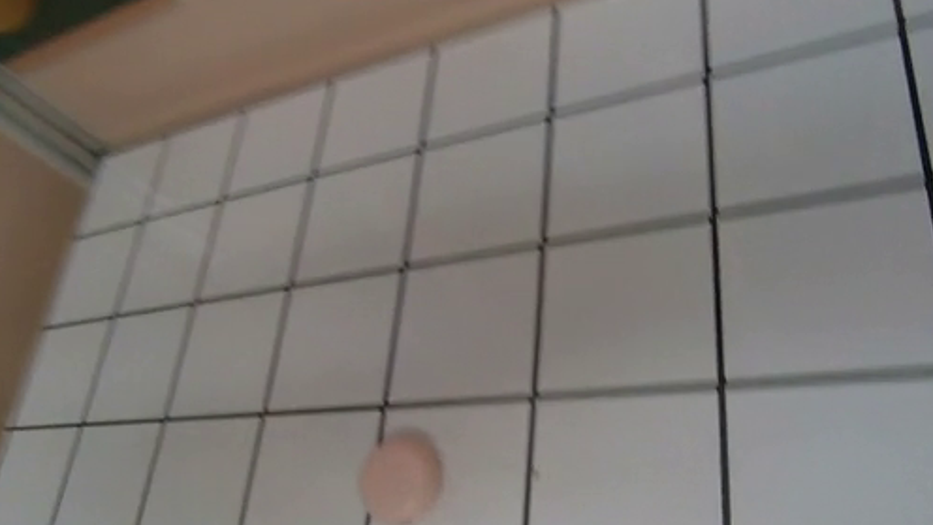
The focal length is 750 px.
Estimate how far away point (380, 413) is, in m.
0.470
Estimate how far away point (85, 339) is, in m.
0.666
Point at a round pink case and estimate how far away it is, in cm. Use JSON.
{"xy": [403, 475], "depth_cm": 42.5}
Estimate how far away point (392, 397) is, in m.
0.470
